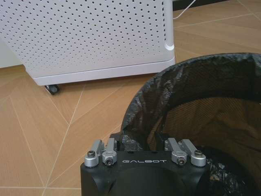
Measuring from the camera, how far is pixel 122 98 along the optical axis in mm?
583

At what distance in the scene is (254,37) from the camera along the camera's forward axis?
2.147 feet

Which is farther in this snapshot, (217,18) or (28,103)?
(217,18)

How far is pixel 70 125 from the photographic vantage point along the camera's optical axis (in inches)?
21.60

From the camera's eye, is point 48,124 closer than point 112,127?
No

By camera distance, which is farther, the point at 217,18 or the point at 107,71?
the point at 217,18

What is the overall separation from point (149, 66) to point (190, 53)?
0.252 metres

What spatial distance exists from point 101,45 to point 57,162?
14.59 inches

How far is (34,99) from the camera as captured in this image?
2.255ft

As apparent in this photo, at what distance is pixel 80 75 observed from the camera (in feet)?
1.918

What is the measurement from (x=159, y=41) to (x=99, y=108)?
301 mm

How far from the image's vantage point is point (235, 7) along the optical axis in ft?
2.803

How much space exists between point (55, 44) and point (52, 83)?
0.186m

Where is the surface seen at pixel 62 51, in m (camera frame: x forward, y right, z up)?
(0.516, -0.221, 0.157)

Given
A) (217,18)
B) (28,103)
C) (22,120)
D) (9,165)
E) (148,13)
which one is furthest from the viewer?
(217,18)

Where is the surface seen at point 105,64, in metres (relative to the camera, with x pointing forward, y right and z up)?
(0.539, -0.085, 0.118)

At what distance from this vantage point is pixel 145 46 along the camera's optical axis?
1.571ft

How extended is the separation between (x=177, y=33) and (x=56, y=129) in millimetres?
707

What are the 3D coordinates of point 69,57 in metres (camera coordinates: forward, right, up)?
(0.532, -0.205, 0.140)

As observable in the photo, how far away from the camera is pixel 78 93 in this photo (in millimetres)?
655

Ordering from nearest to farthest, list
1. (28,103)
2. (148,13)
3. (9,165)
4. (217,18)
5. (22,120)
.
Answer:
(148,13) → (9,165) → (22,120) → (28,103) → (217,18)

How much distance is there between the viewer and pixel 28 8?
0.427m

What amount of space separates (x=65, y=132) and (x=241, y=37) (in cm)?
79.2
